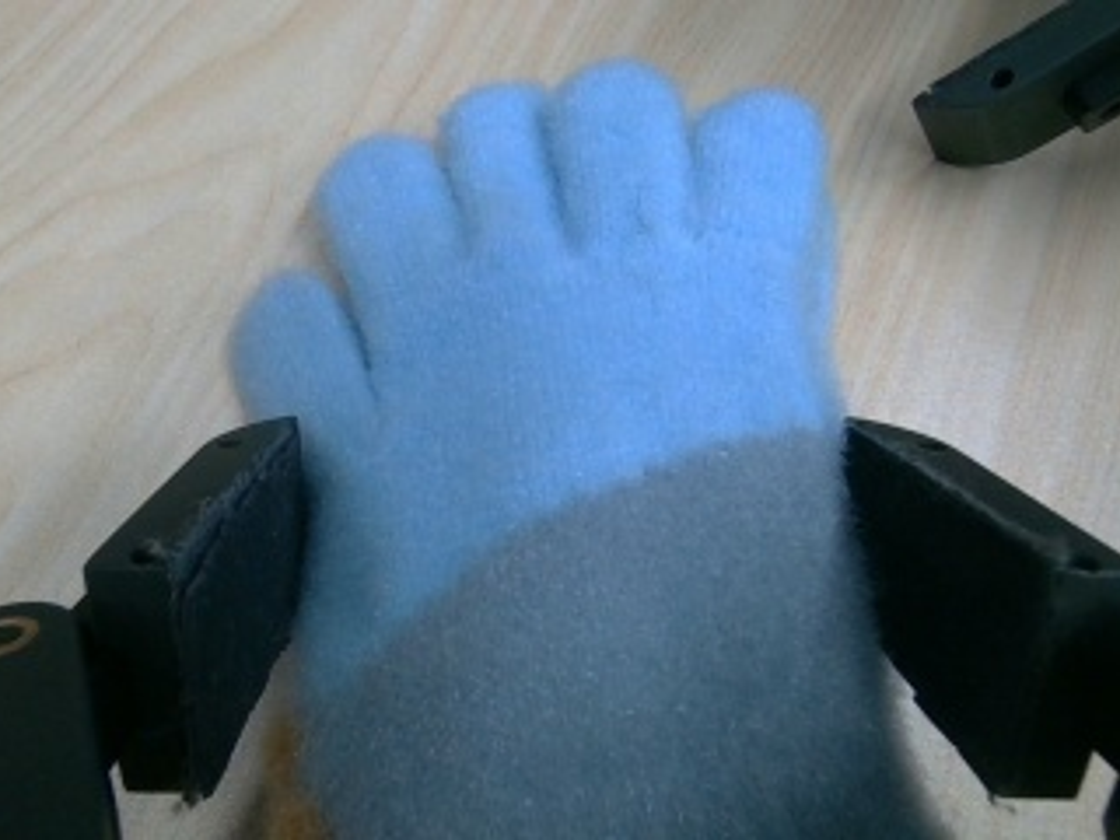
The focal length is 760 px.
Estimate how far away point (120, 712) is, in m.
0.06
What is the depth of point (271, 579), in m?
0.08
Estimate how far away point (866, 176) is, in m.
0.14
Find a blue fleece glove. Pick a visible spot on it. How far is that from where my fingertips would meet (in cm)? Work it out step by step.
Where the fingertips would meet: at (565, 470), depth ≈ 11.4 cm
Blue fleece glove: at (575, 334), depth ≈ 9.1 cm
Ahead = object depth - fingertip depth = 9.1 - 11.4 = -2.3 cm
Right of the fingertips ≈ -0.1 cm
Down from the fingertips ≈ -1.8 cm
Total distance = √(ahead² + right² + down²) = √((-2.3)² + (-0.1)² + (-1.8)²) = 2.9 cm
